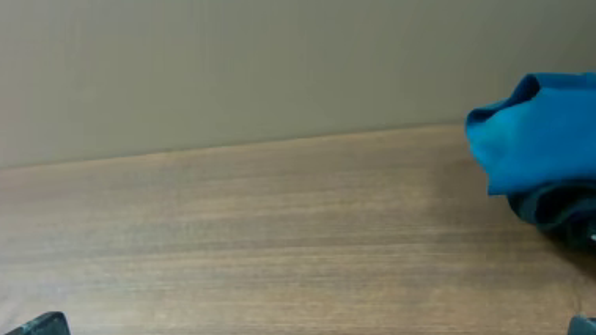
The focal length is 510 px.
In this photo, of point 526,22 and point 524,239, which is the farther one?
point 526,22

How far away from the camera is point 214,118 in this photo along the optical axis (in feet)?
2.206

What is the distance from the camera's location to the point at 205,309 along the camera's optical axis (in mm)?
405

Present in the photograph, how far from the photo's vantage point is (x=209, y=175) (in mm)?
618

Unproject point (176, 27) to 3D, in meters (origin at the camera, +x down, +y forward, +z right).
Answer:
(-0.167, 0.614, -0.143)

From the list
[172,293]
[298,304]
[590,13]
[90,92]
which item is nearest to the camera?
[298,304]

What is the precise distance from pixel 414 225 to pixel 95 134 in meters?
0.489

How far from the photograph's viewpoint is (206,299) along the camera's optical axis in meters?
0.415

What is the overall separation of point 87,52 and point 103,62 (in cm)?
2.2

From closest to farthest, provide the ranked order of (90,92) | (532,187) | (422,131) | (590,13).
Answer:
(532,187) → (590,13) → (422,131) → (90,92)

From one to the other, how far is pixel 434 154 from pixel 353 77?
0.451 feet

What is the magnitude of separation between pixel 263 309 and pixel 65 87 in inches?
18.44

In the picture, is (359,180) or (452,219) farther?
(359,180)

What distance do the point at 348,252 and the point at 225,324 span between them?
0.114 meters

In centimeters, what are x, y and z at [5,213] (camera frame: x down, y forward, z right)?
(5.6, 65.0, -35.9)

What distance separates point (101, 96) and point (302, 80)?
0.278m

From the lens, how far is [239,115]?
662 millimetres

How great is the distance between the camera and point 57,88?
0.700 m

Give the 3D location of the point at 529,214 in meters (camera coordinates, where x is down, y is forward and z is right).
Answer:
(0.033, 0.343, 0.160)

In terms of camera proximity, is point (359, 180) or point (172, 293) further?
point (359, 180)

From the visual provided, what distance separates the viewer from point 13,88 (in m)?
0.716

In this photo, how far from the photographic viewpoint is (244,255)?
0.456 m

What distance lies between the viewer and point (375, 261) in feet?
1.343
